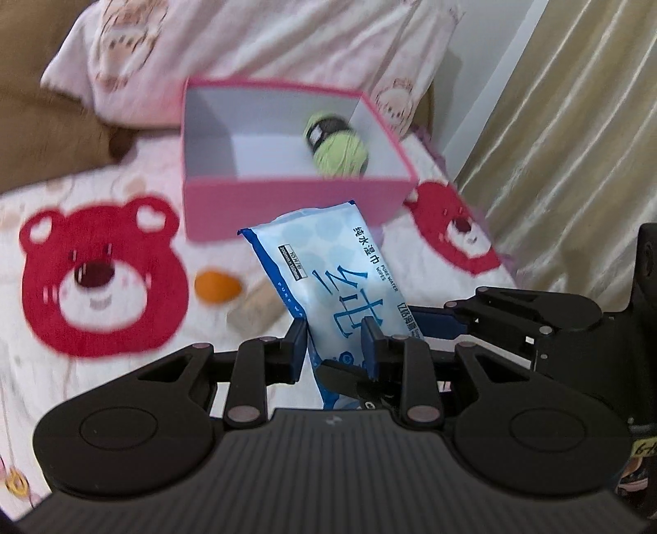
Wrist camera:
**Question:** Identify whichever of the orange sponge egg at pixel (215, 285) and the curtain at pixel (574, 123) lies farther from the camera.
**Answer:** That would be the curtain.

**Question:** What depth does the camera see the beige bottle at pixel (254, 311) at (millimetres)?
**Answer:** About 308 mm.

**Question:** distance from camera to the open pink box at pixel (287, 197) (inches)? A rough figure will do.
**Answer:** Its depth is about 13 in.

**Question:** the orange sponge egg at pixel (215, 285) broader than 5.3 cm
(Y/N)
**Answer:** N

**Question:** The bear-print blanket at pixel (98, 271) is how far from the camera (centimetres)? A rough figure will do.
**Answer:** Roughly 29 cm from the viewpoint.

